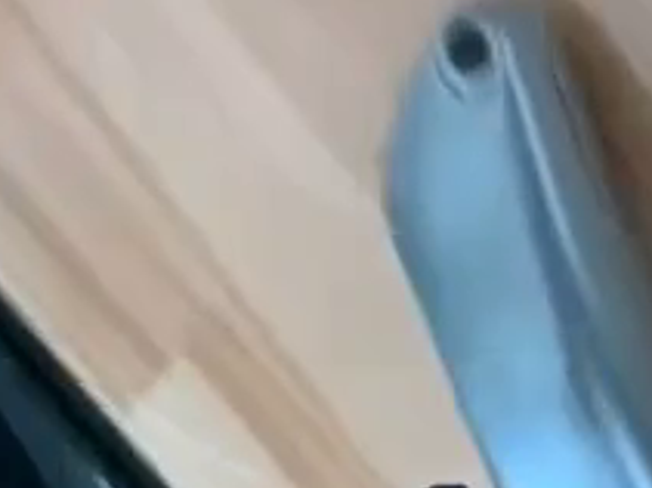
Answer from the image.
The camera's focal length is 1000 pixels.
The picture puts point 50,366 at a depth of 220 mm.
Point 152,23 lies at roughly 163 mm from the camera.
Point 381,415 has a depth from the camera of 166 mm.
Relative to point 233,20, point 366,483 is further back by 24 mm.
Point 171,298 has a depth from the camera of 189 mm.
